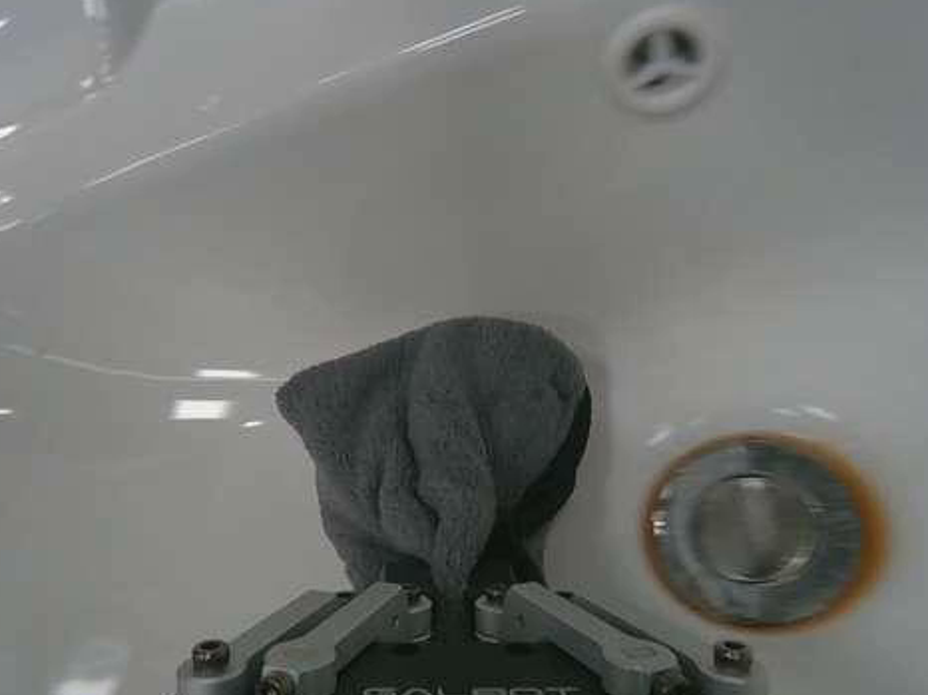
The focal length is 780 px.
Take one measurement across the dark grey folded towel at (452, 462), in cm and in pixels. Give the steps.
Physical span ≈ 8.3 cm
Opposite edges: (321, 512), (591, 409)
Span in pixels = sqrt((591 - 321)^2 + (512 - 409)^2) = 289 px
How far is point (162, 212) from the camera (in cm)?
25.8
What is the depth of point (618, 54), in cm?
20.0
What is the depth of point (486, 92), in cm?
21.4
